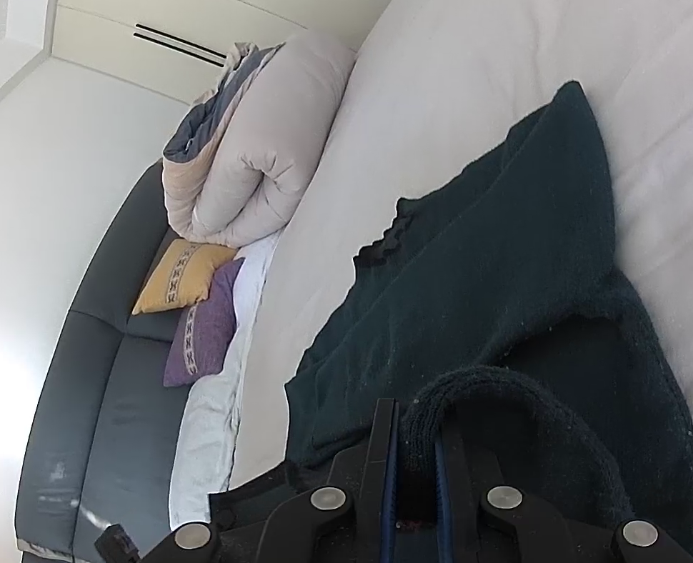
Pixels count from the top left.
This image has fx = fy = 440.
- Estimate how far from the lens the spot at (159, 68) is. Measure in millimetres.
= 2217
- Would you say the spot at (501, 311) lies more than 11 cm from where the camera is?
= Yes.
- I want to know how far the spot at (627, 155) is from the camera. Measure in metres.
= 0.186
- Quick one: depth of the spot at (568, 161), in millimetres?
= 225
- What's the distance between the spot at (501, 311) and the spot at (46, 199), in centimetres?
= 225.6
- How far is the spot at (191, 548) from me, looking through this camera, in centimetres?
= 6.4
